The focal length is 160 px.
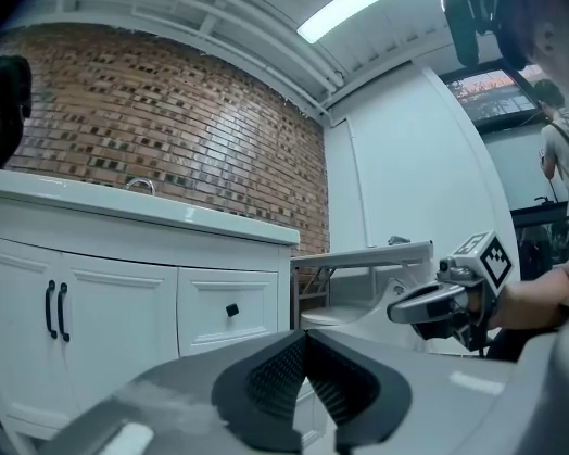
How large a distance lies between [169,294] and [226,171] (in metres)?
0.824

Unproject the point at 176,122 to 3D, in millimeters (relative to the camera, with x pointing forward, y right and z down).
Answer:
(819, -648, -638)

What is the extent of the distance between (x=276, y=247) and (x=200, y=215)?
25.4cm

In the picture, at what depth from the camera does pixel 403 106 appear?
42.32 inches

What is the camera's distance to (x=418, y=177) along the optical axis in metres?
0.935

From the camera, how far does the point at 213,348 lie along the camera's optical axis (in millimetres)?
343

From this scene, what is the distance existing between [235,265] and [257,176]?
80.4 cm

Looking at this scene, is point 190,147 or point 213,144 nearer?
point 190,147

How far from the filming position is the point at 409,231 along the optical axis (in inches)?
36.36

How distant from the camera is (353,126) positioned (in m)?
1.441

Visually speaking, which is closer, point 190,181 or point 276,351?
point 276,351

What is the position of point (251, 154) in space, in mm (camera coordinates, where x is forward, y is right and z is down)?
(1103, -233, -508)

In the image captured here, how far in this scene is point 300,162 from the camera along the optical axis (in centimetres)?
139.2

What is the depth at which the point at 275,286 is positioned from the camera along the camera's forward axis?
499 mm

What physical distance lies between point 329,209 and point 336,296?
0.784 m

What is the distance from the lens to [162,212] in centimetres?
32.5

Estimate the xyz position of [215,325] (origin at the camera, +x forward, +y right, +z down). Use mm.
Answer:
(367, -183, 249)

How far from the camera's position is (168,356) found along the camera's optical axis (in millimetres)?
277

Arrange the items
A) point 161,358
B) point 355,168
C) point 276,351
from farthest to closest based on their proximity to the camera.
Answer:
point 355,168, point 161,358, point 276,351

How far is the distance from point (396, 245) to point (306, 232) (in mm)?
805

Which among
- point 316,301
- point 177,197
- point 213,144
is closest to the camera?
point 177,197

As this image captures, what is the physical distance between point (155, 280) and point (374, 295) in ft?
3.905

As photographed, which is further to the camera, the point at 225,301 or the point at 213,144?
the point at 213,144
